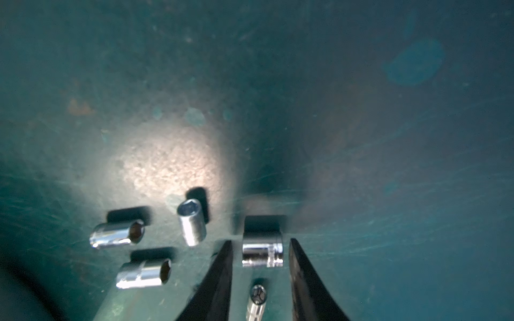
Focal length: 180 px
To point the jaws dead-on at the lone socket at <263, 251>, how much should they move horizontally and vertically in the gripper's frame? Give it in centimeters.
0.1 cm left, then 0.7 cm up
